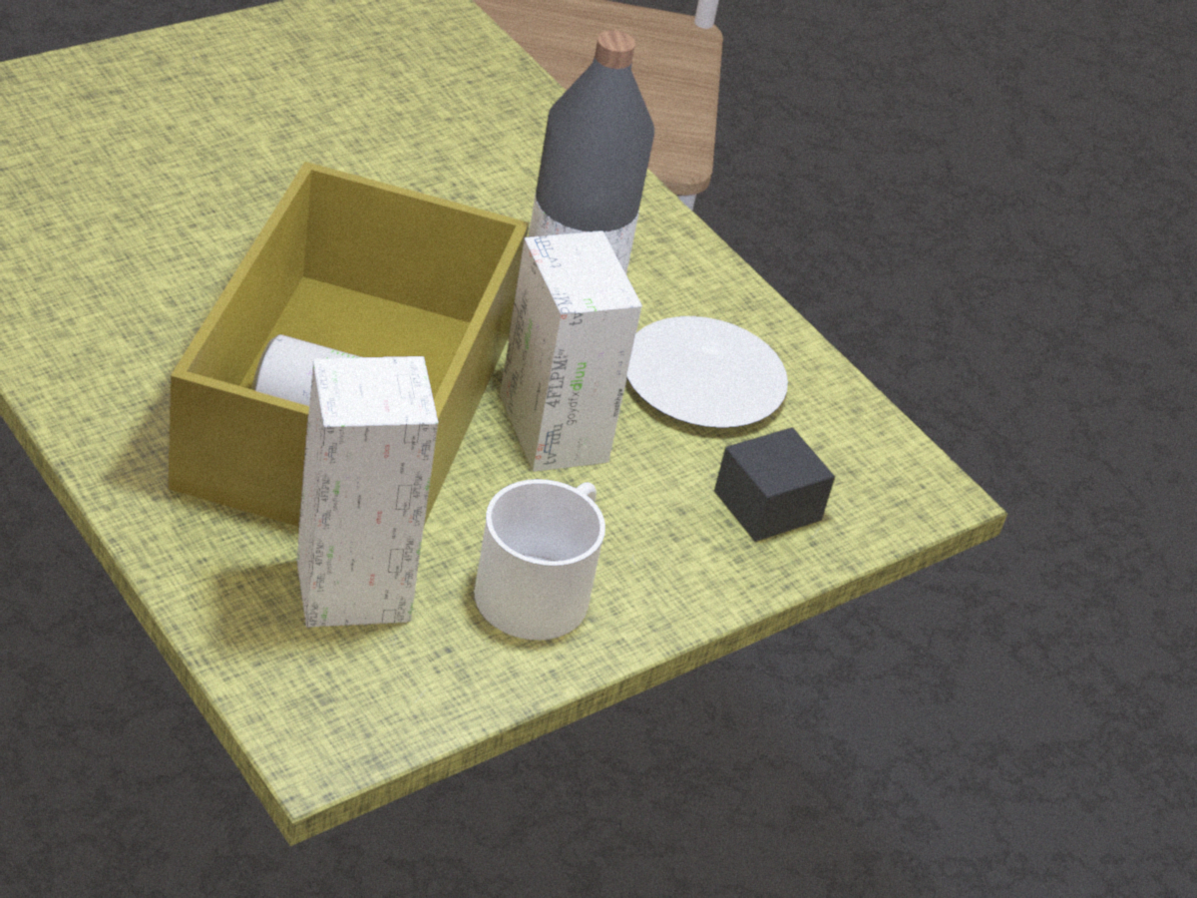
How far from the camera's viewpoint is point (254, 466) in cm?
167.0

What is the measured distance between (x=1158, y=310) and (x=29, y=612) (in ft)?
6.244

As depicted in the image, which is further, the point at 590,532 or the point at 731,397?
the point at 731,397

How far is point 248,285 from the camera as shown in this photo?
5.728 ft

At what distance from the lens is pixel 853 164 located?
3.776 metres

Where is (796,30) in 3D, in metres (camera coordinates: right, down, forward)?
(0.372, -0.786, 4.073)

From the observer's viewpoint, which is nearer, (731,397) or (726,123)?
(731,397)

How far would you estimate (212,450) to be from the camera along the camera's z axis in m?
1.670

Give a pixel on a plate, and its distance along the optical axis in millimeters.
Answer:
(706, 371), 1908 millimeters

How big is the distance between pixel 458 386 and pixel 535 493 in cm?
10.7

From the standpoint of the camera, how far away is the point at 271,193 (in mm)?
2008

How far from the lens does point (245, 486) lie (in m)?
1.686

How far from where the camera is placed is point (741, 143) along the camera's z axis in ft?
12.374

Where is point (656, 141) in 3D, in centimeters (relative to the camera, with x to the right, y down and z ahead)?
(7.9, -41.5, 292.3)

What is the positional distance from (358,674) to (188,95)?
747 mm

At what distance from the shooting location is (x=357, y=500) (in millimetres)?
1544

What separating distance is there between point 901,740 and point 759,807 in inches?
9.25

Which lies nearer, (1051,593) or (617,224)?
(617,224)
